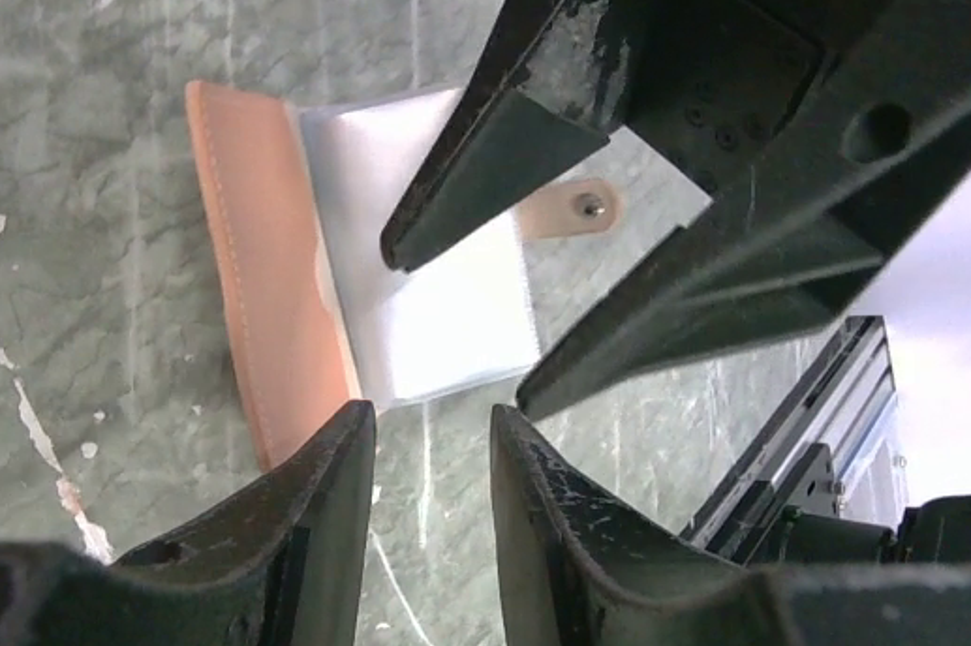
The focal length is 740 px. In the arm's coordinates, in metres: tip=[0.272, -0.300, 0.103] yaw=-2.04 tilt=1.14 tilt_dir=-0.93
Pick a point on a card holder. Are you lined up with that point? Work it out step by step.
Card holder: pixel (263, 288)
Going straight down, the gripper lands at: (225, 409)
Error right in the picture ~ -0.014 m (measured in the arm's xy plane; from this camera angle, the point appears right of the landing spot)
Error up in the picture ~ 0.030 m
Picture right, in the arm's axes = (cos(yaw), sin(yaw)) = (cos(-2.04), sin(-2.04)) = (-0.452, -0.892)
Picture up, in the arm's axes = (-sin(yaw), cos(yaw)) = (0.892, -0.452)
Move = error right * picture right + error up * picture up = -0.014 * (-0.452, -0.892) + 0.030 * (0.892, -0.452) = (0.033, -0.001) m
Goal = tip + move = (0.272, -0.300) + (0.033, -0.001) = (0.305, -0.301) m
Length of the move = sqrt(0.033**2 + (-0.001)**2) = 0.033 m
Lined up (within 0.02 m)? 0.033 >= 0.02, so no
